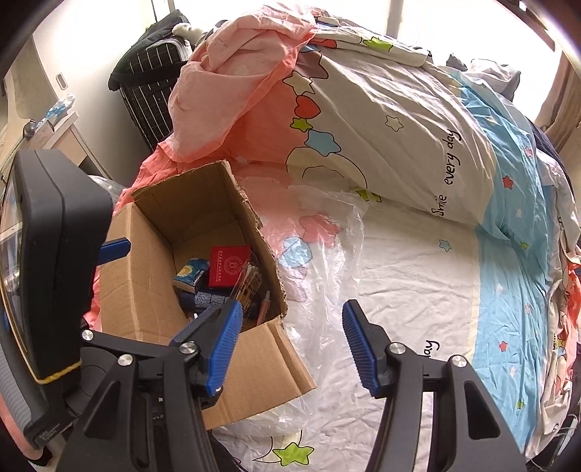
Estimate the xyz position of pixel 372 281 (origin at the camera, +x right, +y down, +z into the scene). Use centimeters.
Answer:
(14.5, 6.0, 37.4)

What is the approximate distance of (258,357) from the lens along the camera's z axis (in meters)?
0.170

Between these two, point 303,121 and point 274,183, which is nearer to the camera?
point 303,121

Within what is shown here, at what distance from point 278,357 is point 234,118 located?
371 millimetres

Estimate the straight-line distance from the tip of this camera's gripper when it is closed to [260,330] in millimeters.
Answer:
78

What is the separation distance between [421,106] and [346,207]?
0.838 ft

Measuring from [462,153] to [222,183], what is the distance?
0.449m

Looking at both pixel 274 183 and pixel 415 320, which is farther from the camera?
pixel 274 183

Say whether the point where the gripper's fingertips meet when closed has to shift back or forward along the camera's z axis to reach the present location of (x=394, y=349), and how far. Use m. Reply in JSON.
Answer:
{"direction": "back", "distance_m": 0.054}

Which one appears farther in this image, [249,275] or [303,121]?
[303,121]

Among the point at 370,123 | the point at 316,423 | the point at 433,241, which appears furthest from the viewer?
the point at 433,241

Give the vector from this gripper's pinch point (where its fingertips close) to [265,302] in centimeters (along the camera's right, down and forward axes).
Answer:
(-4.0, 4.8, 21.0)

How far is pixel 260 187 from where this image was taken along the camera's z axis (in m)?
0.416

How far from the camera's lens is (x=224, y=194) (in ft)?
1.202

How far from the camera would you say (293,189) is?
1.345 ft

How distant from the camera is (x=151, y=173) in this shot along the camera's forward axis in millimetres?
467

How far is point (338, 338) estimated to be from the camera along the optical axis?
0.304 metres

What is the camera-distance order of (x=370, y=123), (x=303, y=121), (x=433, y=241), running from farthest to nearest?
(x=433, y=241) > (x=303, y=121) > (x=370, y=123)

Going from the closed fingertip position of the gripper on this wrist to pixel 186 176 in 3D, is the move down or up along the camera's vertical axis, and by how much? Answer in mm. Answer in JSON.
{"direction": "up", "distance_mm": 146}

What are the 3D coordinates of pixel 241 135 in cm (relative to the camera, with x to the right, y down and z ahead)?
(-9.9, -22.6, 39.6)

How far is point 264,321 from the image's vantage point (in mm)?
329

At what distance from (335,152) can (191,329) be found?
0.390m

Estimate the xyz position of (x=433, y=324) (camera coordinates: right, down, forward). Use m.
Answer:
(0.262, 0.141, 0.333)

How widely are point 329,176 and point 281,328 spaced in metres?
0.356

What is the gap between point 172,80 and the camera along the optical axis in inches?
20.23

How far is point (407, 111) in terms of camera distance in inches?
12.20

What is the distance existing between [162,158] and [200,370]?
23.36 inches
